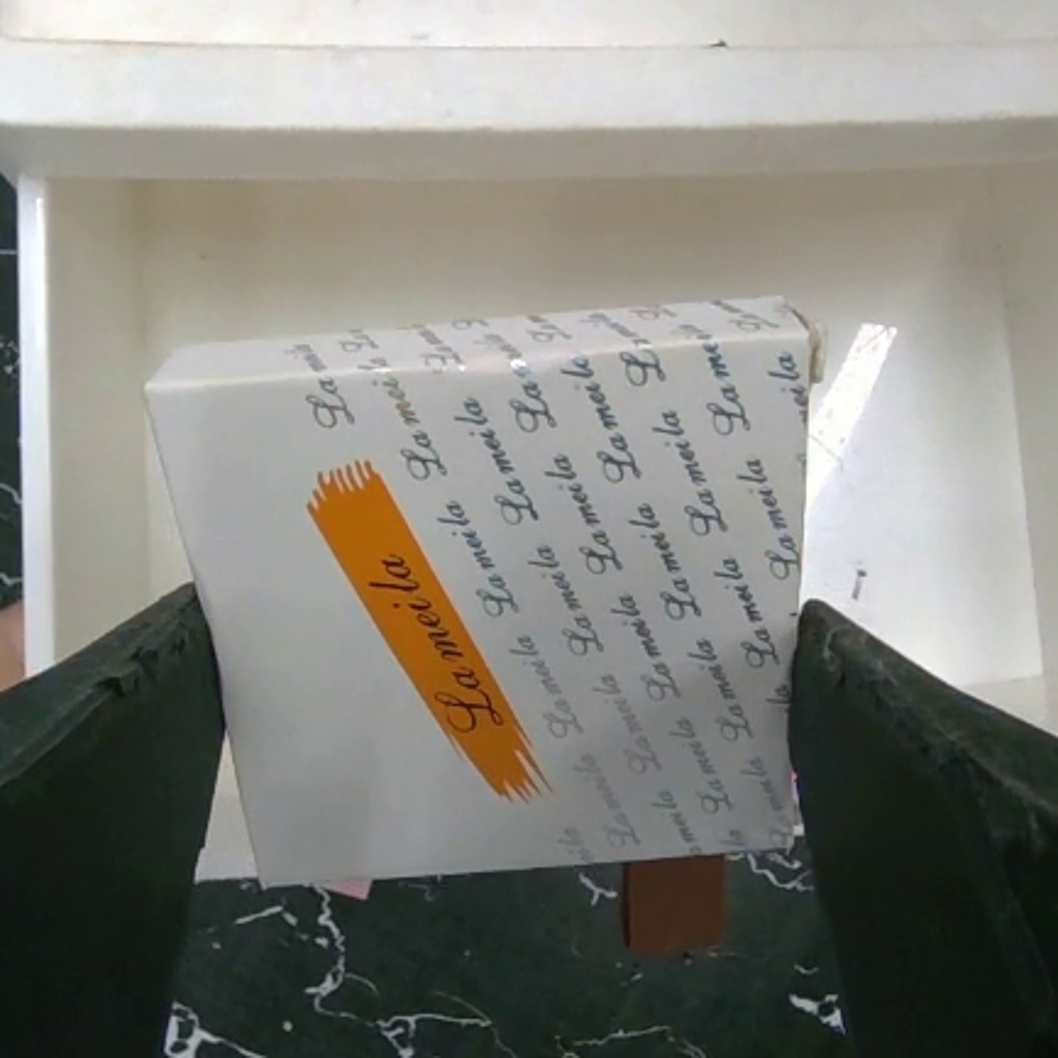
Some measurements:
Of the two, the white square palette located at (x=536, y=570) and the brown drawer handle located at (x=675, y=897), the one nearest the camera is the white square palette.
